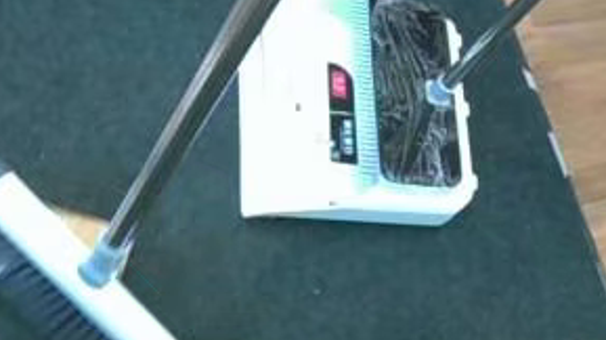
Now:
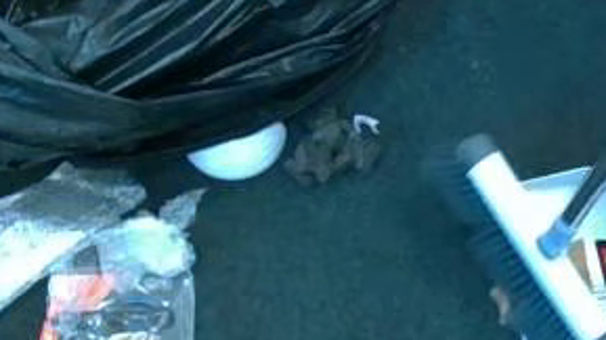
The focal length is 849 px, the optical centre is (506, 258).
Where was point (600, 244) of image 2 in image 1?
[331, 66]
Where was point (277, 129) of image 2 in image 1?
out of view
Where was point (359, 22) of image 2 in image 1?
out of view
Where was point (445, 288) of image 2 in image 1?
[174, 59]
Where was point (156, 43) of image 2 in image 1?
out of view
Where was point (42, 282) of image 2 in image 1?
out of view
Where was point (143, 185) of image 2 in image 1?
out of view
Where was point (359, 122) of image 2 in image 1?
out of view
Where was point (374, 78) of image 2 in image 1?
out of view
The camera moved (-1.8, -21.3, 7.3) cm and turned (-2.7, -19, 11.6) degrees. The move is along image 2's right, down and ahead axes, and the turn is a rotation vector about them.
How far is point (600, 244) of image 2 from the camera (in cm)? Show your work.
In image 1: (331, 66)
Lens distortion: small
Corrected for the turn = (331, 66) rotated by (2.7, 19, -11.6) degrees = (574, 38)
Parallax in y = 38 - 244 = -206 px
Pixels from centre = 38 - 258 = -220 px
Depth = (focal length * move down - pixels from centre * move ahead) / parallax = (849 * (-21.3) - (-220) * 7.3) / (-206) = (-18083.7 - (-1606)) / (-206) = -16477.7 / (-206) = 80.0 cm
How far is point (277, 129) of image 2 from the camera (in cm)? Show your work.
In image 1: out of view, so can't triangulate
Depth ≈ 77.7 cm
